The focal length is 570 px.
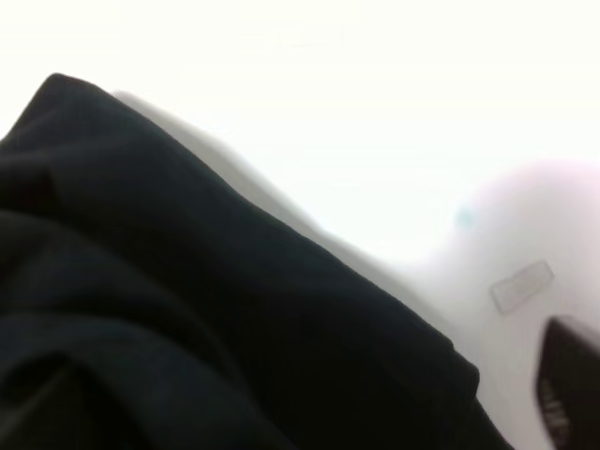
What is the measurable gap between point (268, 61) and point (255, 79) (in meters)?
0.010

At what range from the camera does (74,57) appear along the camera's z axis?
235 mm

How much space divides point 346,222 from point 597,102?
137mm

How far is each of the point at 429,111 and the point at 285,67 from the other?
67 millimetres

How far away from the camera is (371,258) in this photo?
23.6cm

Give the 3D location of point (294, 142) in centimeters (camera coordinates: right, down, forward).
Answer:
(-0.2, -3.4, 24.2)

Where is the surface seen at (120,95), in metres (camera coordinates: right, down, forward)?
(-0.073, -0.052, 0.235)

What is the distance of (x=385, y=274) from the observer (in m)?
0.235

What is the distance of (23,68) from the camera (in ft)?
0.756

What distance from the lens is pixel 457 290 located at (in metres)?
0.238

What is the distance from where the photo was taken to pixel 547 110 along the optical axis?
0.871 ft

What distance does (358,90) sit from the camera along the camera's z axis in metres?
0.252

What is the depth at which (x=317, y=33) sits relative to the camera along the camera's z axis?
25.6cm

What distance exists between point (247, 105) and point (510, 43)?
129 mm
